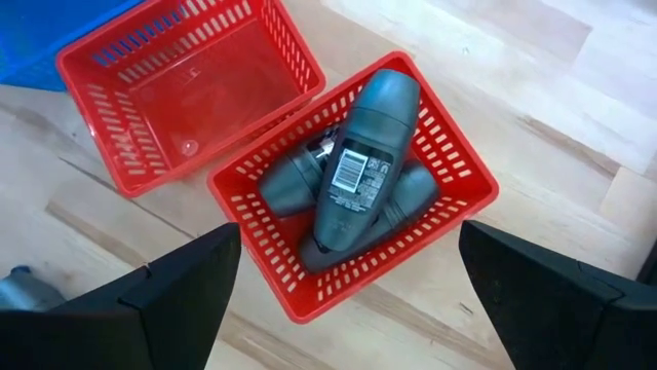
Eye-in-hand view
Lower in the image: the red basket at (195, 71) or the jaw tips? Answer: The jaw tips.
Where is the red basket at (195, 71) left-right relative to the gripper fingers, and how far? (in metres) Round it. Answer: Left 0.12 m.
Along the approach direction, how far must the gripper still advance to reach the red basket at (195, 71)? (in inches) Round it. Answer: 8 in.
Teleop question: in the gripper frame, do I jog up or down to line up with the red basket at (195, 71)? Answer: Up.
